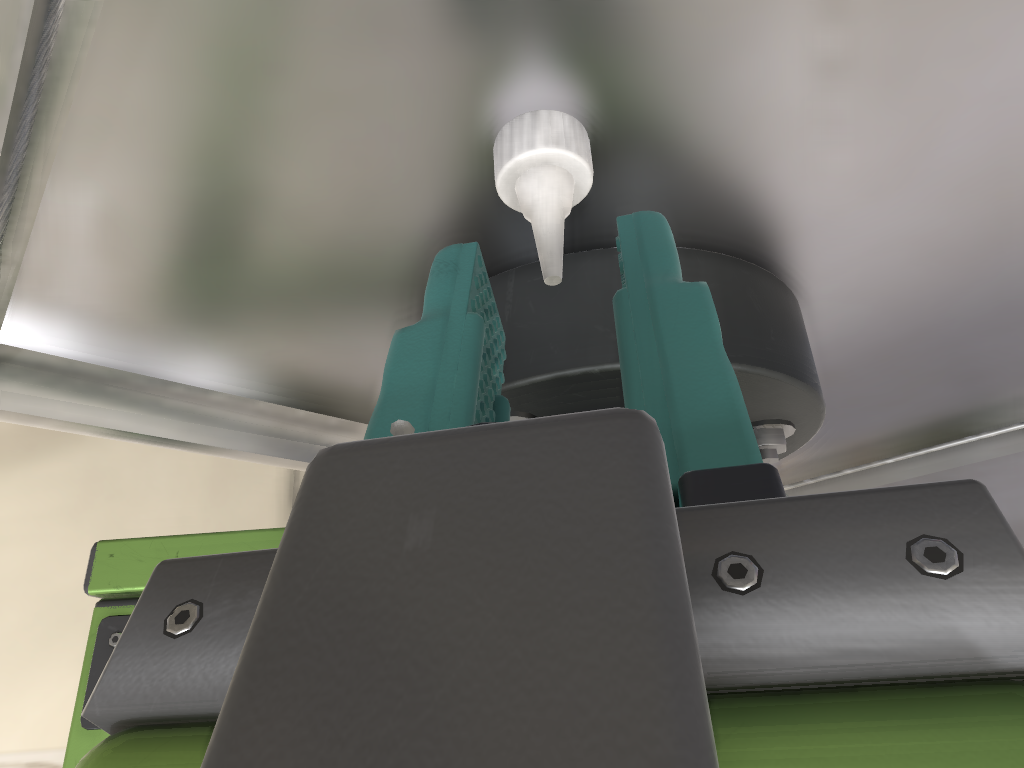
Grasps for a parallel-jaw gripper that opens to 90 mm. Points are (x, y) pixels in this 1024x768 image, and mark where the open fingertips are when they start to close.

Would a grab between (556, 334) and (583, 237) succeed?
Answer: No

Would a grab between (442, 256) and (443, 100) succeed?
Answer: No

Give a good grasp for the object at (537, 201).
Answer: [[468, 188], [620, 171]]

